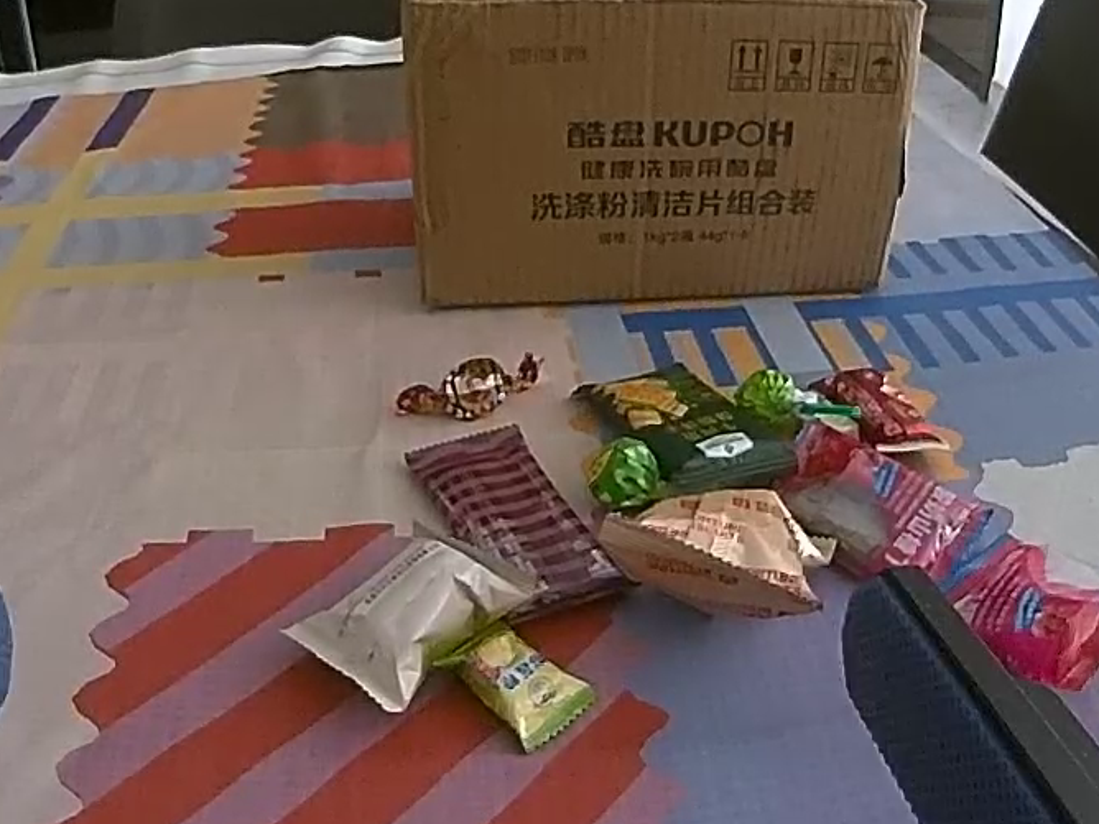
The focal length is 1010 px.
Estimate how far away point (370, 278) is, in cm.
51.1
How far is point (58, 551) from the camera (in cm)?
34.8
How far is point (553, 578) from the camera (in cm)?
31.8
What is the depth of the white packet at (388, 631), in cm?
30.9
